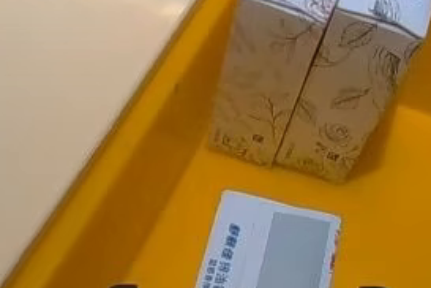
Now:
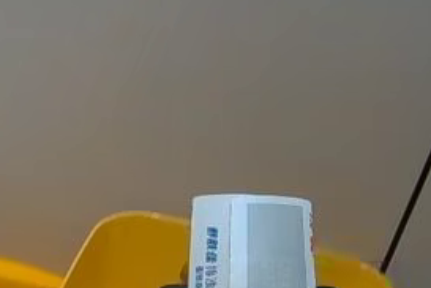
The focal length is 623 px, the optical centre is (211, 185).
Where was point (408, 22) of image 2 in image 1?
out of view
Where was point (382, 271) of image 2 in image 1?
out of view
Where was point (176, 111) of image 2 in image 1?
out of view
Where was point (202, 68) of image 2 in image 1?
out of view
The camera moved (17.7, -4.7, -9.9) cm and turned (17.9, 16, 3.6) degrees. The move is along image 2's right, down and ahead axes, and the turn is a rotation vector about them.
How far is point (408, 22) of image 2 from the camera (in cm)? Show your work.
Match in image 1: out of view, so can't triangulate
Depth ≈ 32.5 cm
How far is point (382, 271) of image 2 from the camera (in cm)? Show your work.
Match in image 1: out of view, so can't triangulate
Depth ≈ 41.8 cm
